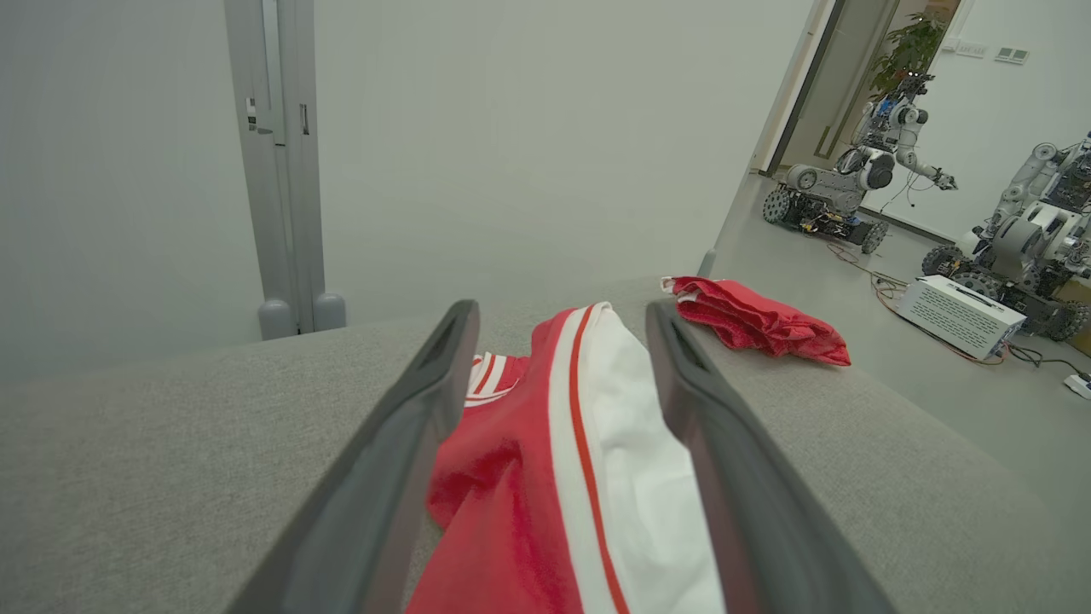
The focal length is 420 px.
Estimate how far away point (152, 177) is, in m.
0.436
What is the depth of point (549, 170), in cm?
72.4
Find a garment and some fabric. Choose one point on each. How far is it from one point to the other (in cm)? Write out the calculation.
Garment: at (566, 510), depth ≈ 12.7 cm
Fabric: at (752, 321), depth ≈ 41.7 cm
Gap across the image ≈ 20.6 cm
Depth gap = 41.7 - 12.7 = 29.0 cm
Distance = sqrt(gap across the image^2 + depth gap^2) = sqrt(20.6^2 + 29.0^2) = 35.6 cm
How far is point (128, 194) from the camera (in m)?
0.430
